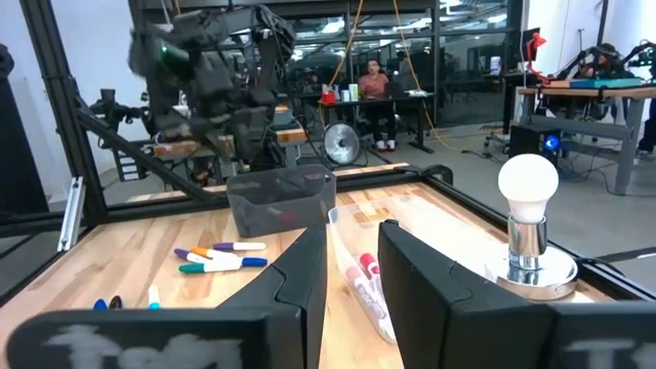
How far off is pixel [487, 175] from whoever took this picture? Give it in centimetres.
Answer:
Approx. 320.3 cm.
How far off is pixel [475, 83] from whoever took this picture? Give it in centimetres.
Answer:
Approx. 434.5 cm.
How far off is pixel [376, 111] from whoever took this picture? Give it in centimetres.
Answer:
Approx. 383.8 cm.
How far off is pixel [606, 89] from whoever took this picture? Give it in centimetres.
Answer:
Approx. 256.2 cm.
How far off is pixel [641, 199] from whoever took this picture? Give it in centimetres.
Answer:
Approx. 262.1 cm.
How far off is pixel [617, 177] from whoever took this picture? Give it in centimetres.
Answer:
Approx. 276.1 cm.
